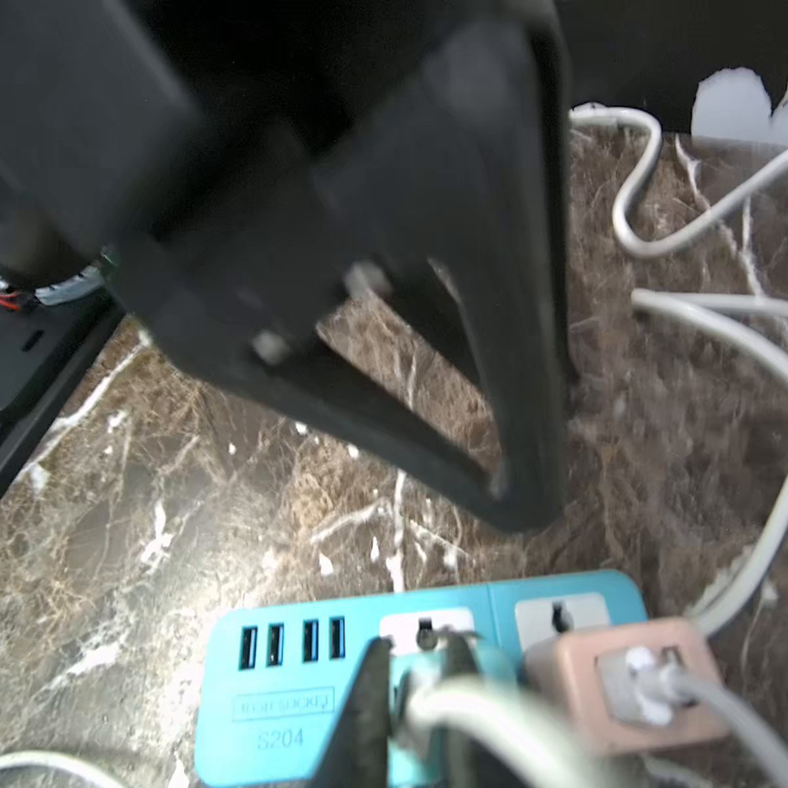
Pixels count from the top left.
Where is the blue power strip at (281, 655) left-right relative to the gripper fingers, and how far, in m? Probably 0.046 meters left.
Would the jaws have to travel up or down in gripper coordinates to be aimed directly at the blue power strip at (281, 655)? It's down in the gripper's frame.
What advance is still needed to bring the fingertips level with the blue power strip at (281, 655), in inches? About 1.6 inches, forward only.
